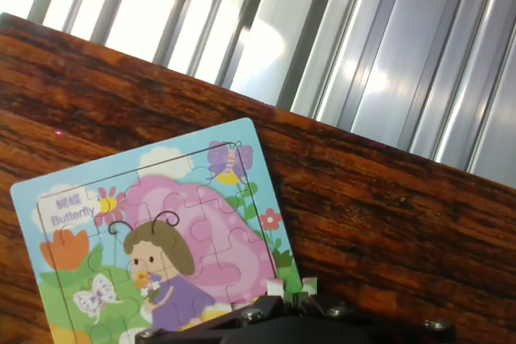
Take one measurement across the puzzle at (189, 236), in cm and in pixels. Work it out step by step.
Actual span: about 14.4 cm
Opposite edges: (37, 282), (278, 210)
Span in pixels = sqrt((278 - 37)^2 + (282 - 210)^2) = 252 px
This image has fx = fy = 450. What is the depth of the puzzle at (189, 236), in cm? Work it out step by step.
Distance = focal length * actual span / span in pixels = 450 * 14.4 / 252 = 25.7 cm
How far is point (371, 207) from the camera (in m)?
0.28
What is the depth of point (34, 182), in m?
0.26
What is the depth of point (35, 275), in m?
0.26
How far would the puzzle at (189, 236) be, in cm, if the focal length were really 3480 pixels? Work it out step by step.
Distance = focal length * actual span / span in pixels = 3480 * 14.4 / 252 = 198.9 cm
